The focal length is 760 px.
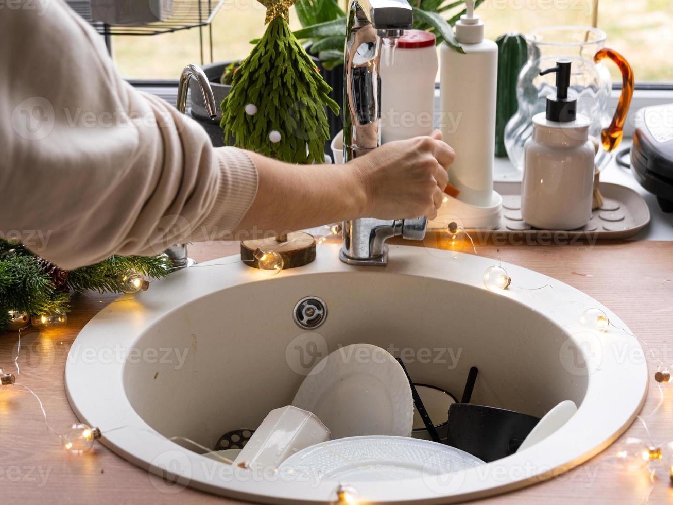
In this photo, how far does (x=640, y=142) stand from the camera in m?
1.12

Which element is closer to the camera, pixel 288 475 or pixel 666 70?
pixel 288 475

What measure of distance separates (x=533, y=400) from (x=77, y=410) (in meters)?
0.50

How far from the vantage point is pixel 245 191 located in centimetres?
66

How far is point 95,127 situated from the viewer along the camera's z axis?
51 centimetres

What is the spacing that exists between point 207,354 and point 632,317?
477 mm

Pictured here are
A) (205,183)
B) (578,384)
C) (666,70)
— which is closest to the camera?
(205,183)

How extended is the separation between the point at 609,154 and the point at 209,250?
61 centimetres

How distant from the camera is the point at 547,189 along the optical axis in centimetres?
100

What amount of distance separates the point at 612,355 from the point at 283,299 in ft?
1.25

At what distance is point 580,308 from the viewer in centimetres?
82

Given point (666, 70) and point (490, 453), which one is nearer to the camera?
point (490, 453)

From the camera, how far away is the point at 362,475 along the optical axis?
714 mm

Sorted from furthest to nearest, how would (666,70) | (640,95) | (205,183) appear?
(666,70)
(640,95)
(205,183)

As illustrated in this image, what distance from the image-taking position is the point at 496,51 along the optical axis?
982 mm

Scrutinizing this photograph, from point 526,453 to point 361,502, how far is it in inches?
5.6

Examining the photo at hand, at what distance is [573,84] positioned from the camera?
1159 millimetres

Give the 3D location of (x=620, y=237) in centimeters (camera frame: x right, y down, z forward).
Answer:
(38, -2, 101)

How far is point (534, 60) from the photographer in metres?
1.17

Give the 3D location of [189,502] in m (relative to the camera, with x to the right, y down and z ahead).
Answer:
(-0.11, 0.18, 0.56)

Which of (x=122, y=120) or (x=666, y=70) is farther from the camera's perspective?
(x=666, y=70)

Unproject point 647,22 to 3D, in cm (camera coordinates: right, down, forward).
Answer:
(134, -99, 328)

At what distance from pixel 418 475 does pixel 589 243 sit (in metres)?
0.44
